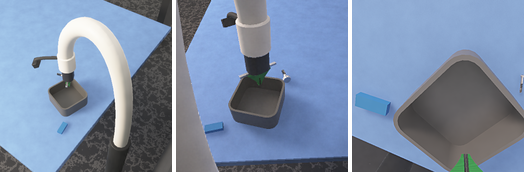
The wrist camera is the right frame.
<question>Lateral offset, tool tip to the bin in cm?</question>
<answer>left: 0.2</answer>
<question>How far should the end effector advance along its axis to be level with the bin in cm? Just the number.</question>
<answer>10.4</answer>
